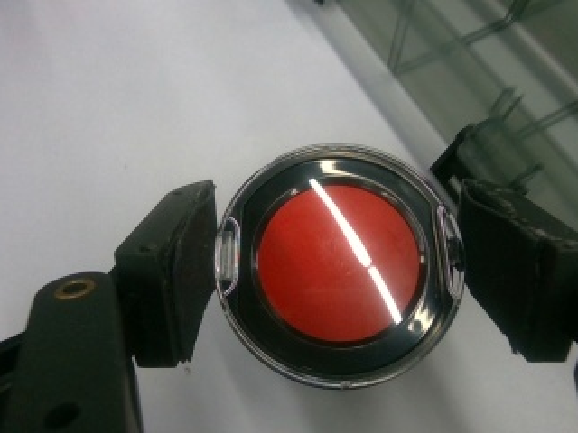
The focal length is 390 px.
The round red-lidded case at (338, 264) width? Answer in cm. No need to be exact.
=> 5
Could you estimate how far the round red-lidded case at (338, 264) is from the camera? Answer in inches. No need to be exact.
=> 3
